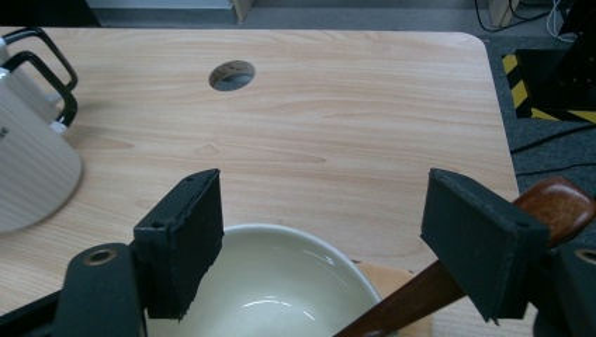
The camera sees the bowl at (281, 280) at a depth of 6.3 inches.
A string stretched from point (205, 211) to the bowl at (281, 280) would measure 3.6 inches.
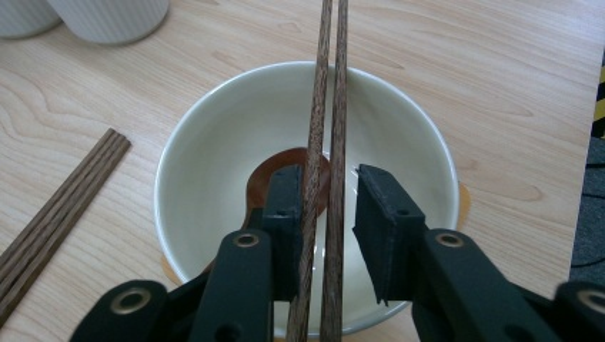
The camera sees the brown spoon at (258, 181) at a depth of 6.1 inches.
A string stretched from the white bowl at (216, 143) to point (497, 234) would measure 6.6 inches.
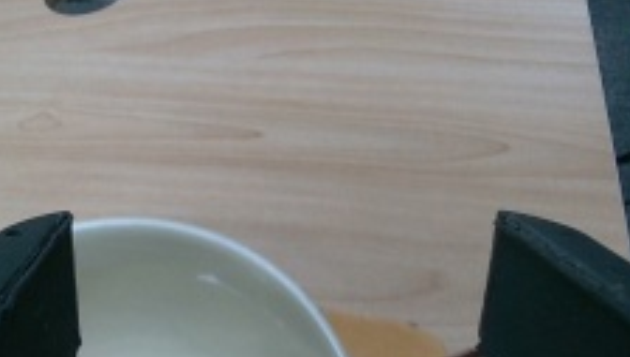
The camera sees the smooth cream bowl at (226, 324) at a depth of 6.4 inches.
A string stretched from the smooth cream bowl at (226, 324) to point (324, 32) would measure 6.8 inches.
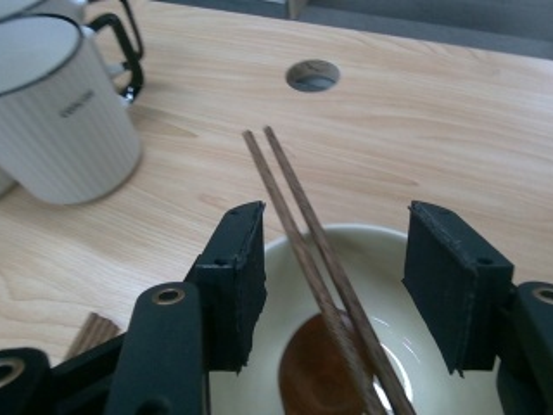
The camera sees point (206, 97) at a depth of 13.3 inches.
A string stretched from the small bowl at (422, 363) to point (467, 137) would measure 7.2 inches.
